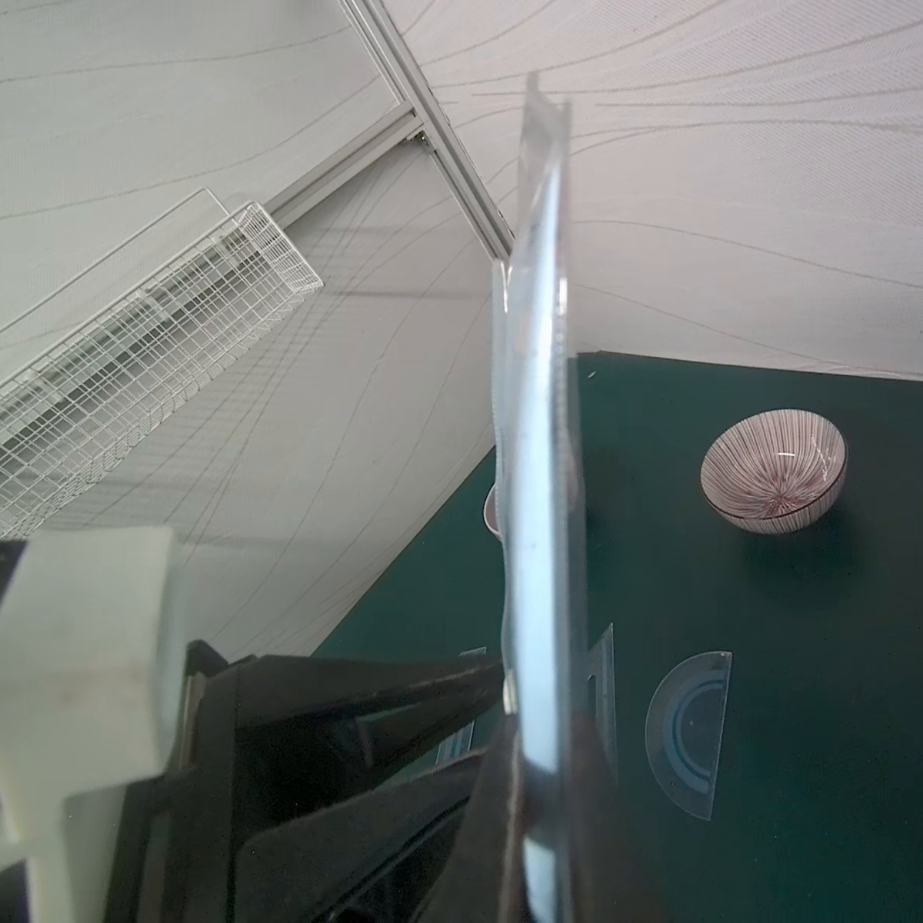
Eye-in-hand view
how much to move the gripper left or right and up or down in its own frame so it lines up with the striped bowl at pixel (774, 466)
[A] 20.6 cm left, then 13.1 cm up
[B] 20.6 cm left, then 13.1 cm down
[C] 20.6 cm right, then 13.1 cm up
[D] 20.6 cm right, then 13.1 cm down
[D]
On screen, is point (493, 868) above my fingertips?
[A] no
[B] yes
[A]
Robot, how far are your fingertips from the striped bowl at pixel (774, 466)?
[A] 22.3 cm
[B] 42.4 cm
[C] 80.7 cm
[B]
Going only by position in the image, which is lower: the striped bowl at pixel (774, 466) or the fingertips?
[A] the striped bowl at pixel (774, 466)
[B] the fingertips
[B]
